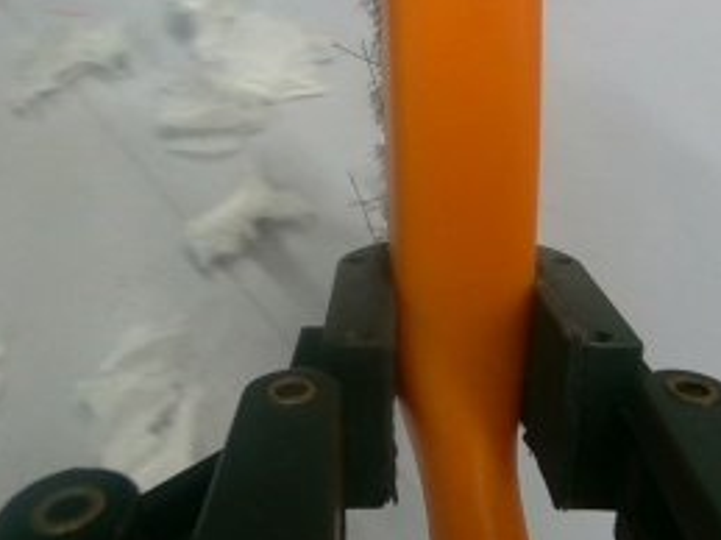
- Which lies at a shorter distance from the camera: the spot at (499, 118) or the spot at (82, 1)?
- the spot at (499, 118)
- How far is the spot at (650, 4) from me, looking through this camera (centimeters)?
- about 29 centimetres
- Say the depth of the spot at (602, 521). Answer in centimeters.
- about 19 centimetres
- Distance of the spot at (221, 84) from the lens (centimeters)?
- about 27 centimetres
- In this picture, how far from the camera is the spot at (296, 115) (centimeters)?
- about 26 centimetres
- Give the depth of the spot at (329, 271) relative to the camera. Answer in centimeters.
- about 23 centimetres
